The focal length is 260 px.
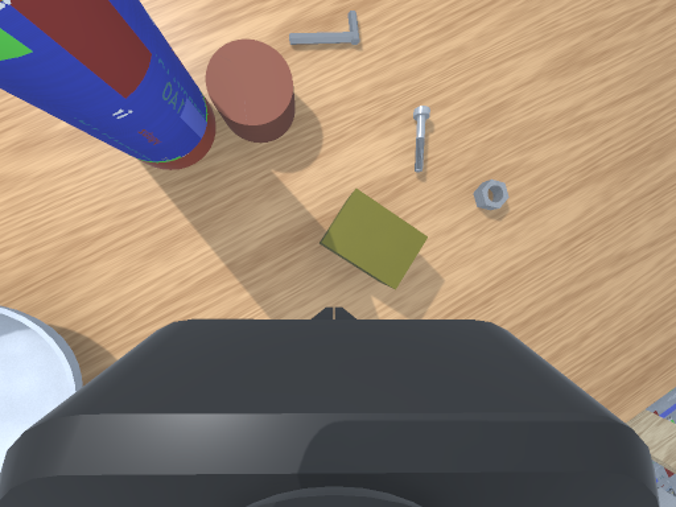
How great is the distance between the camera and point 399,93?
18.7 cm

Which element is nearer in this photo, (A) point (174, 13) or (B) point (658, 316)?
(A) point (174, 13)

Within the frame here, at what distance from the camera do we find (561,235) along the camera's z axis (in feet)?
0.676

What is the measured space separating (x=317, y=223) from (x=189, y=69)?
13.3 cm

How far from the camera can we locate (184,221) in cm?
17.2

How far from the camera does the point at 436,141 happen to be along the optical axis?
192 millimetres

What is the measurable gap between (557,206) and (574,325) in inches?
3.87

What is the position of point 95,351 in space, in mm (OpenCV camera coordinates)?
(-159, 65, 168)

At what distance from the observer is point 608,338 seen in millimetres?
213

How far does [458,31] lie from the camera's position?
0.629 feet

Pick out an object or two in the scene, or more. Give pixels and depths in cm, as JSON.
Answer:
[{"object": "bolt", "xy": [420, 135], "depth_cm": 18.1}, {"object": "hex key", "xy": [330, 36], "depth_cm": 17.5}, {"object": "cylinder", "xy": [251, 90], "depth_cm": 15.1}, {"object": "block", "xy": [374, 239], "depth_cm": 15.1}, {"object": "nut", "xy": [497, 193], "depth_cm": 19.4}]

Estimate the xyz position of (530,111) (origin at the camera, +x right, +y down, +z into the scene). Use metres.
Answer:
(0.150, -0.111, 0.200)

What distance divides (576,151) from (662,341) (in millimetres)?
181

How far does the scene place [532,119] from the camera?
20.0cm

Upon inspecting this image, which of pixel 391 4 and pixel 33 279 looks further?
pixel 391 4

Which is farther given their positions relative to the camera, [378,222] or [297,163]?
[297,163]

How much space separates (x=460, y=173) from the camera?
194 mm

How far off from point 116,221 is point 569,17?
14.53 inches
